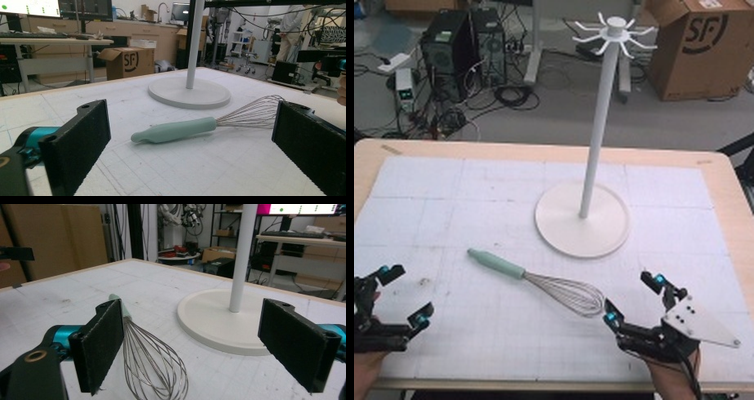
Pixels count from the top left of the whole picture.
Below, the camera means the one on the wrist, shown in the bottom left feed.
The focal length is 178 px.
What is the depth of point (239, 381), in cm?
20.3
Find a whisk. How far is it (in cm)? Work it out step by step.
Pixel: (151, 361)
Endpoints: (123, 352), (175, 352)
Size in the image = 175 - 123 = 52 px
Physical size ≈ 7.0 cm
Distance from the camera = focal length · physical size / size in the image = 178 · 7.0 / 52 = 24.0 cm
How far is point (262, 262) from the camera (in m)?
2.597
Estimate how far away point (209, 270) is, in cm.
173.0
